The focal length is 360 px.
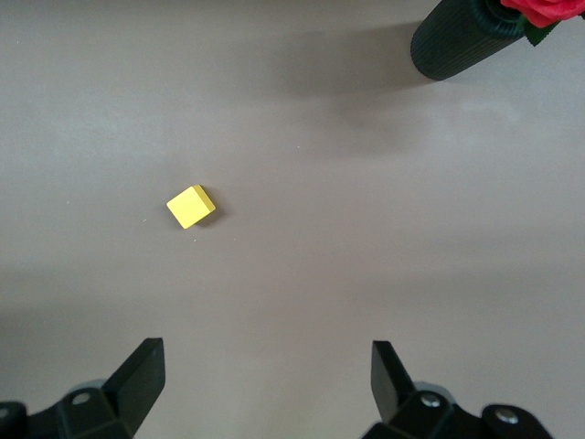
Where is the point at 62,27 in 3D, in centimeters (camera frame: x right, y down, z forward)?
(-36.0, -29.9, 54.3)

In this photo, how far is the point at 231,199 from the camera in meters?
0.588

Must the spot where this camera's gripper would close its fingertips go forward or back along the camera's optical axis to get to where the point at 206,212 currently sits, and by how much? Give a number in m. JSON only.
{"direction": "forward", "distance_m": 0.379}

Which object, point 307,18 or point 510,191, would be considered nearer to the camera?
point 307,18

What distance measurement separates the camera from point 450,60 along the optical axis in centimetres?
47.5

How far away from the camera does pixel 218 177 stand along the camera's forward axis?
0.582 meters

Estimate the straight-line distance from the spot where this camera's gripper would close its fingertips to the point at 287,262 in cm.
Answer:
44.1

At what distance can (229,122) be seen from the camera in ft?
1.864

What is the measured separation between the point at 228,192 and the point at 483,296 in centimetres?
47.8

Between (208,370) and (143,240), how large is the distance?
261 mm

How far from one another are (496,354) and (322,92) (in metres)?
0.554

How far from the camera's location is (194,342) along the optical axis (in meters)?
0.626

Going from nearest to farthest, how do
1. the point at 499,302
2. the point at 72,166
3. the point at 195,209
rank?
1. the point at 195,209
2. the point at 72,166
3. the point at 499,302

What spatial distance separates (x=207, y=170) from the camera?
1.903 feet

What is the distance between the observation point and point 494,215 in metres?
0.596

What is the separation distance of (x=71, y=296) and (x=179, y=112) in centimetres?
37.0

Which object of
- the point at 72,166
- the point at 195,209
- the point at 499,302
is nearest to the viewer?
the point at 195,209

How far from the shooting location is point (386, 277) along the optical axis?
2.003ft

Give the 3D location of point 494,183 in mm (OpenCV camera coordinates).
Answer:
(335, -63, 588)

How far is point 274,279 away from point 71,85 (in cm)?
45.2

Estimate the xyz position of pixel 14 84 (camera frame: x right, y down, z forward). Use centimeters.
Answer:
(-44.4, -21.6, 55.5)

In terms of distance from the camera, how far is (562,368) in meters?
0.641

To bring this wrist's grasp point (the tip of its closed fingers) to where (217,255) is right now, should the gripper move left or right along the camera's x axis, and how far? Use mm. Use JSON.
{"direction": "left", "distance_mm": 121}

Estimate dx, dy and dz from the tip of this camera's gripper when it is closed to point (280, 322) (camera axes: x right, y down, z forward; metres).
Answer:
(-0.015, 0.118, 0.457)

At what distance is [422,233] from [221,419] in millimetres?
496

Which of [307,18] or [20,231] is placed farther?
[20,231]

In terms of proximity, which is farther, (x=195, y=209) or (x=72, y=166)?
(x=72, y=166)
